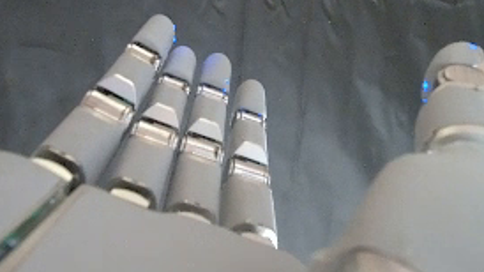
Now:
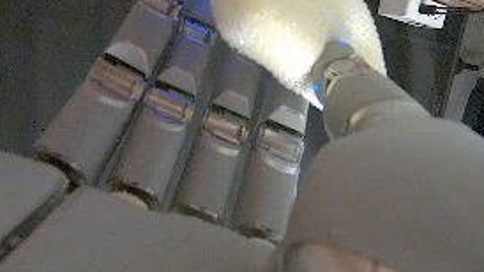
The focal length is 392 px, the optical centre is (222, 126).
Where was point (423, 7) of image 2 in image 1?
out of view
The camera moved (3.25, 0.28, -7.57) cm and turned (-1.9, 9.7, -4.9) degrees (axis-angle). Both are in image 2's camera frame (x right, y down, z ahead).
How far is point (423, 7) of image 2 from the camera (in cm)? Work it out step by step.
In image 1: out of view, so can't triangulate
Estimated depth ≈ 80.7 cm
